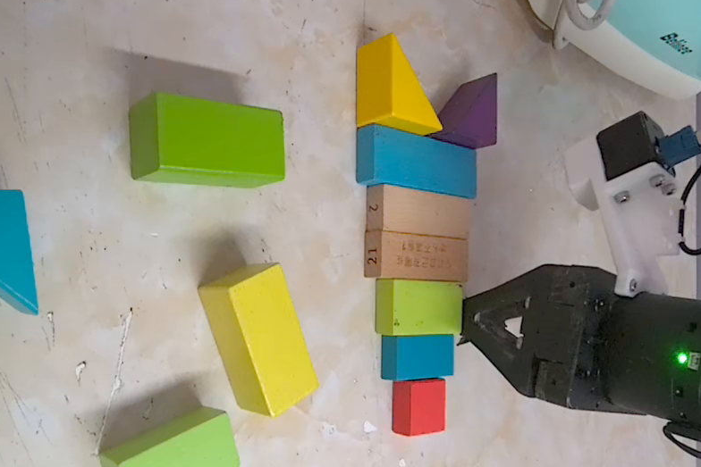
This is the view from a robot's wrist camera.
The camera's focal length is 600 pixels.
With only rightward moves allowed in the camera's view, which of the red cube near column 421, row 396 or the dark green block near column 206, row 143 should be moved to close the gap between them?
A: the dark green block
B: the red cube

A

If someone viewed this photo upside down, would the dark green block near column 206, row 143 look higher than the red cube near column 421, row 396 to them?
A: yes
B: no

B

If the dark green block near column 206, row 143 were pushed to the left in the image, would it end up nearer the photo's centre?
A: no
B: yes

A

